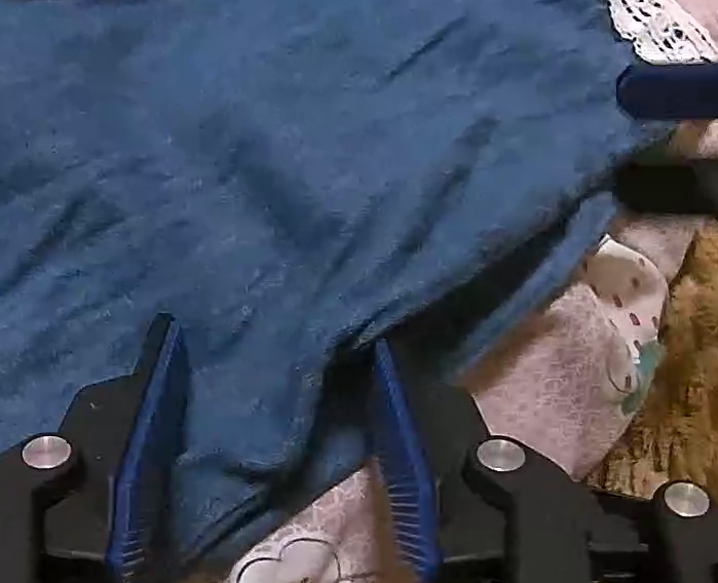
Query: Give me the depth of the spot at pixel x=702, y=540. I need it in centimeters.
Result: It's 6.9 centimeters away.
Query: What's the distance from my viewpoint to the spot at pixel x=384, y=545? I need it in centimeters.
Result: 13.4 centimeters.
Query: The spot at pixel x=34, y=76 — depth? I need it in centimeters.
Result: Close to 12.7 centimeters.
